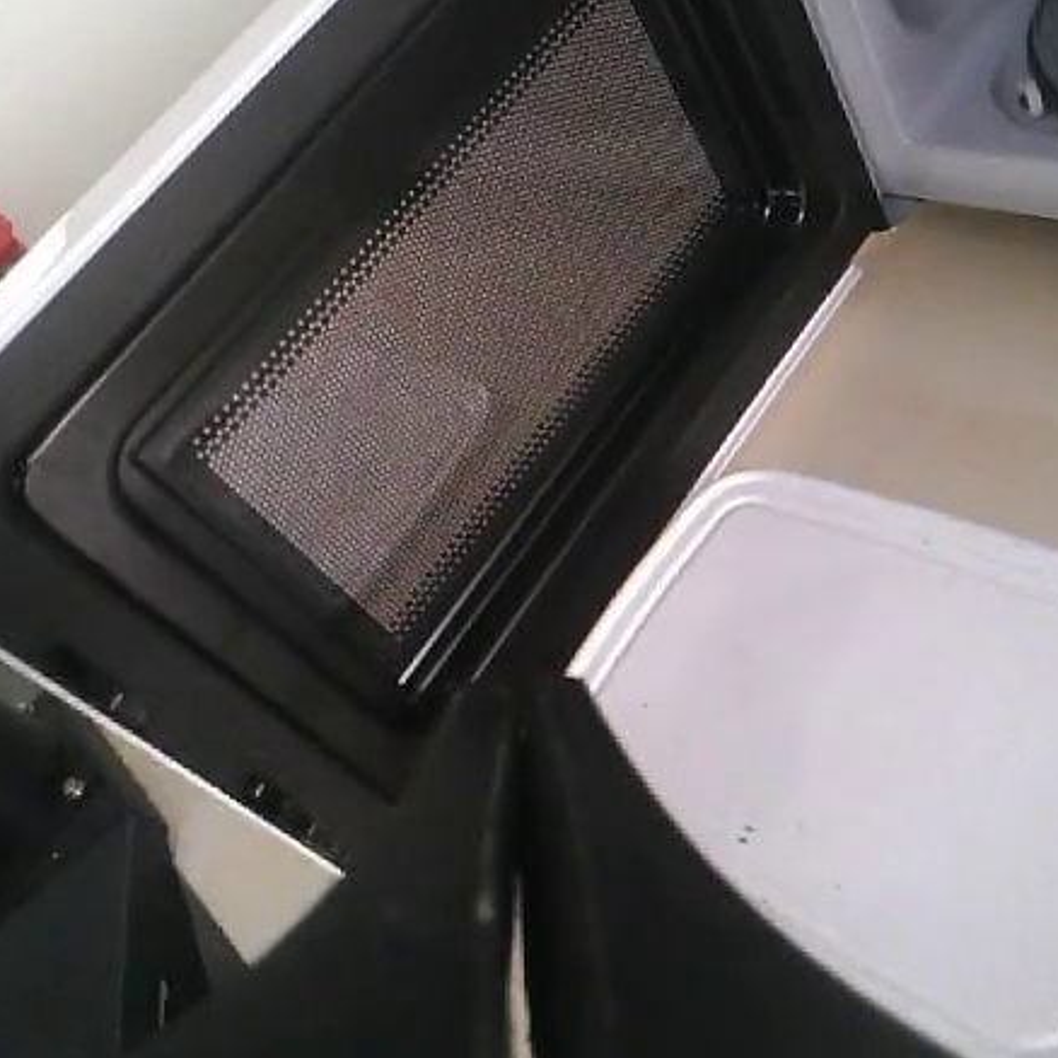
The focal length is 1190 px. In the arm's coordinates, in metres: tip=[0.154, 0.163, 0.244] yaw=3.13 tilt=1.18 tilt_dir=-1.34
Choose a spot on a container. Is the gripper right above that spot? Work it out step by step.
Container: at (943, 752)
Spot straight below the gripper: below the picture
Offset right in the picture ≈ 0.004 m
Offset up in the picture ≈ 0.133 m
Picture right, in the arm's axes = (cos(yaw), sin(yaw)) = (cos(3.13), sin(3.13)) = (-1.000, 0.012)
Picture up, in the arm's axes = (-sin(yaw), cos(yaw)) = (-0.012, -1.000)
Move = offset right × picture right + offset up × picture up = 0.004 × (-1.000, 0.012) + 0.133 × (-0.012, -1.000) = (-0.006, -0.133) m
New position = tip + move = (0.154, 0.163) + (-0.006, -0.133) = (0.148, 0.030) m
Distance to move = √((-0.006)² + (-0.133)²) = 0.133 m
Lined up (within 0.02 m)? 0.133 ≥ 0.02, so no
